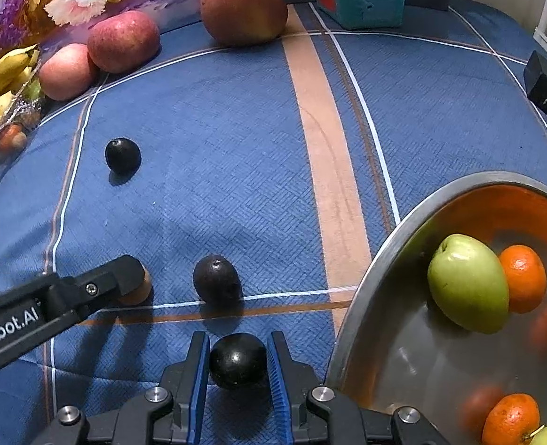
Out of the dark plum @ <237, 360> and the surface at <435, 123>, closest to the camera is the dark plum @ <237, 360>.
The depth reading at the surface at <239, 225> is 0.16 m.
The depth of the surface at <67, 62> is 0.22 m.
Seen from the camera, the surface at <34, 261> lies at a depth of 0.17 m.
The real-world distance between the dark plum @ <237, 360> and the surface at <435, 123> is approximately 0.19 m.
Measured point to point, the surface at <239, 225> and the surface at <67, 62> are 0.27 m apart.
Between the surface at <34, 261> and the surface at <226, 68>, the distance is 0.23 m.
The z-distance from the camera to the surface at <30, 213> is 0.20 m.
